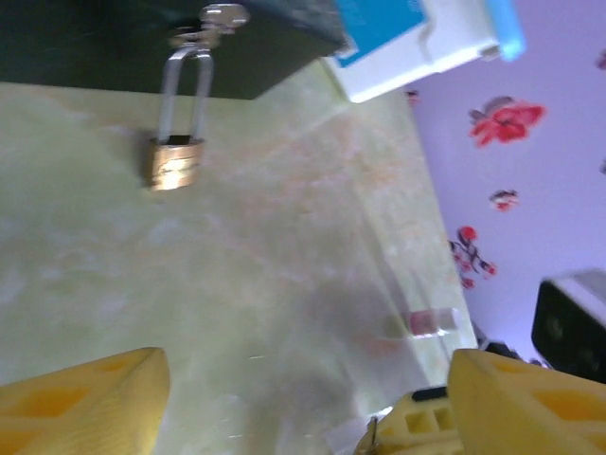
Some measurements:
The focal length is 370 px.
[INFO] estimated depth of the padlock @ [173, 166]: 19.1 centimetres
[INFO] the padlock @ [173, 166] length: 7.2 centimetres
